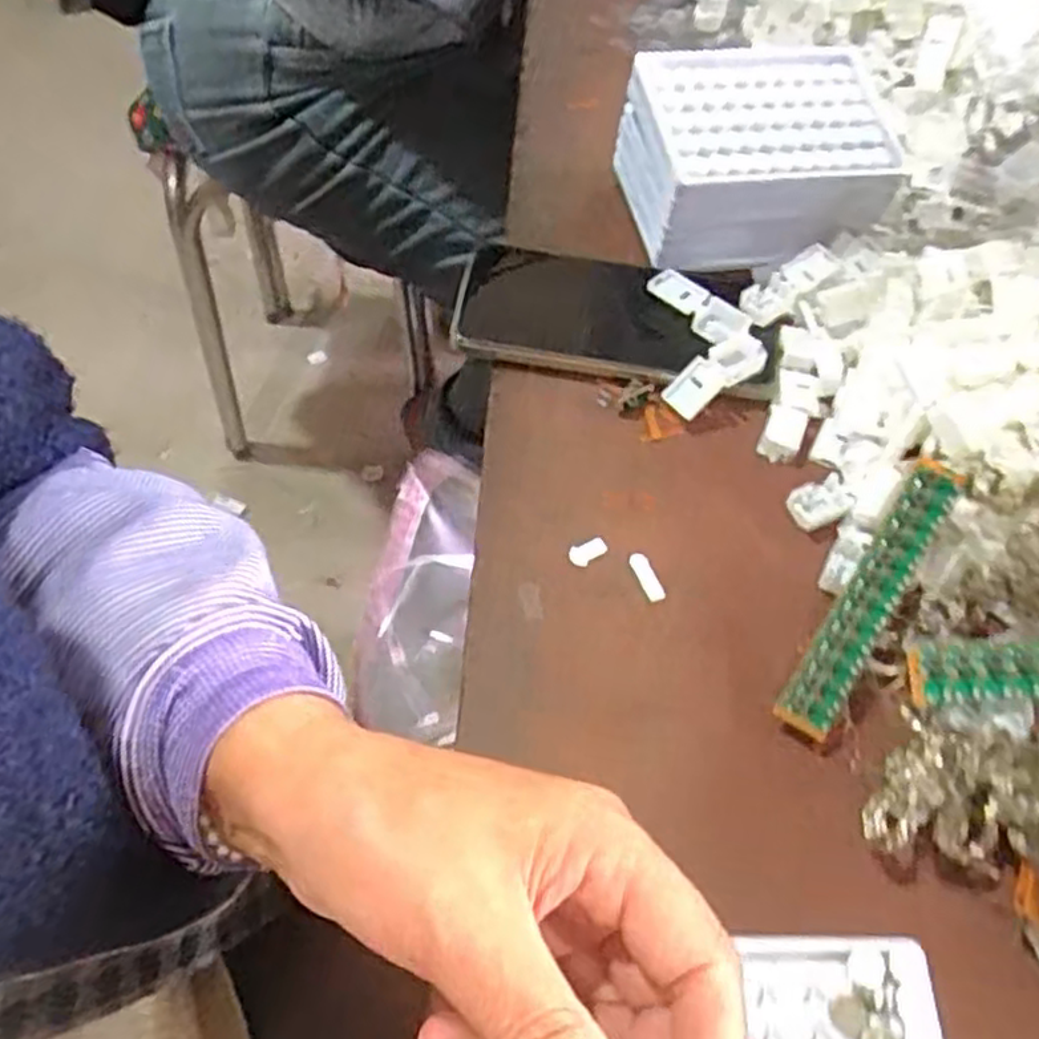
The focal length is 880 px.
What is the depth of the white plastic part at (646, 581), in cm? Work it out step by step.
Edge pixels: (633, 553), (660, 602)
Real size ≈ 2.5 cm
Apparent size = √((660 − 633)² + (602 − 553)²) = 56 px
Depth = focal length × real size / apparent size = 880 × 2.5 / 56 = 39.3 cm
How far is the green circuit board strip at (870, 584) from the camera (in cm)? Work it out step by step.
Edge pixels: (947, 467), (796, 735)
Real size ≈ 12.7 cm
Apparent size = √((947 − 796)² + (735 − 467)²) = 308 px
Depth = focal length × real size / apparent size = 880 × 12.7 / 308 = 36.3 cm
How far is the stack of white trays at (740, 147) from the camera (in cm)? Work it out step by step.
Edge pixels: (611, 162), (905, 162)
Real size ≈ 16.4 cm
Apparent size = 905 − 611 = 294 px
Depth = focal length × real size / apparent size = 880 × 16.4 / 294 = 49.1 cm
